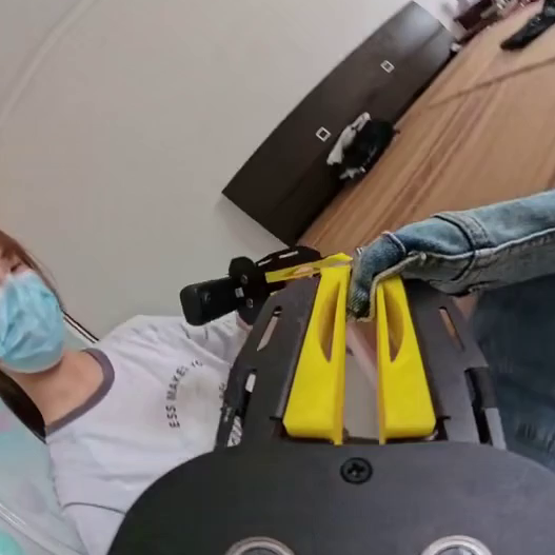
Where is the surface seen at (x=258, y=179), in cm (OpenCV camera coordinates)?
(-18.7, -83.2, 251.1)

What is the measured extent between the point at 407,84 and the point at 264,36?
4.668 ft

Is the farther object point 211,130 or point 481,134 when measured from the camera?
point 211,130

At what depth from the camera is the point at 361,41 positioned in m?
2.164

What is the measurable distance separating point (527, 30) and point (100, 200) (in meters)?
3.270

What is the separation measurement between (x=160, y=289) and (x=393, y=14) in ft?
11.438

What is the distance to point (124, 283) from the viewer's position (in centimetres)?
255.5

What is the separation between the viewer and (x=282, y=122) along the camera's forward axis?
237.6 centimetres

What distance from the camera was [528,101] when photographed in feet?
2.214

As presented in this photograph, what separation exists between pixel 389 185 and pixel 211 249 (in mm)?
1658

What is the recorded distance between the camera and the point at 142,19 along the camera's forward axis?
6.230 feet

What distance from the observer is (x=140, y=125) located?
219.7cm

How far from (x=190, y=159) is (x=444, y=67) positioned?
259.5 centimetres

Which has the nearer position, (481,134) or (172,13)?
(481,134)

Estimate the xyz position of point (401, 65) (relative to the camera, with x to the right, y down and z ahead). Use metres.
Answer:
(1.091, -2.034, 2.204)

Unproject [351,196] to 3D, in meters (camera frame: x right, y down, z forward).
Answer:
(0.498, -0.560, 1.957)

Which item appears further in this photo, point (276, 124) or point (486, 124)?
point (276, 124)

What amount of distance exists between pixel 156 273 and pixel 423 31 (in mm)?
3512

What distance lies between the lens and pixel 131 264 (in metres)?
2.520

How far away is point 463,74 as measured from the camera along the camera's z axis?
1420mm

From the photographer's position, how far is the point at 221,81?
2.174 metres
